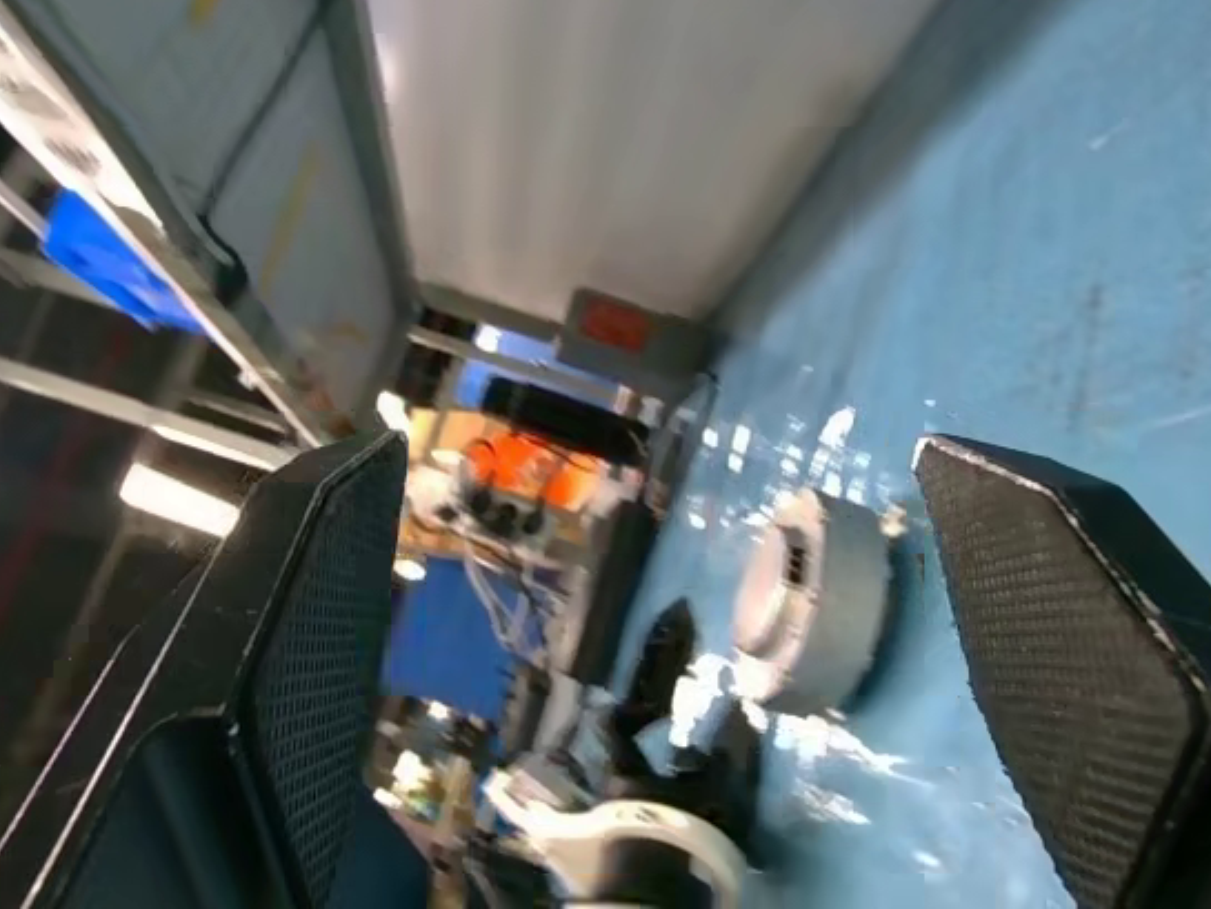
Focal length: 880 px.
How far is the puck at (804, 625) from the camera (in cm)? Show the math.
True size ≈ 8.7 cm
Opposite edges: (779, 710), (842, 502)
Apparent size = √((842 − 779)² + (710 − 502)²) = 217 px
Depth = focal length × true size ÷ apparent size = 880 × 8.7 ÷ 217 = 35.3 cm
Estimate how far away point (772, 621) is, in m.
0.343
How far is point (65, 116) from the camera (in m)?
0.368
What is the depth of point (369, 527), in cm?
8.9
